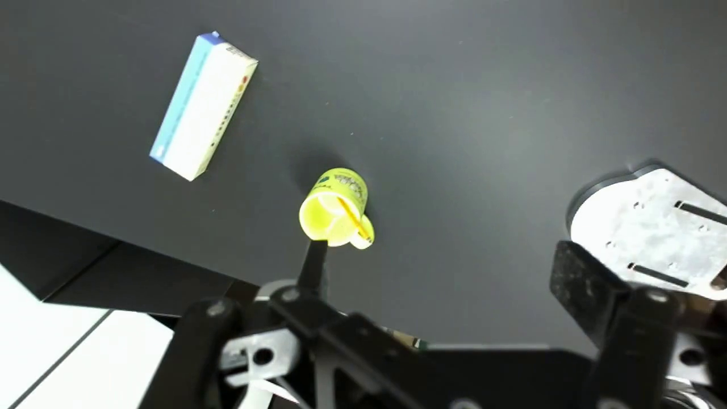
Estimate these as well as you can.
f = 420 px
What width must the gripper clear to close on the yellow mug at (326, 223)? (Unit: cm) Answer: 8.9 centimetres
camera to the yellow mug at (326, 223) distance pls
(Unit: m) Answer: 0.635 metres
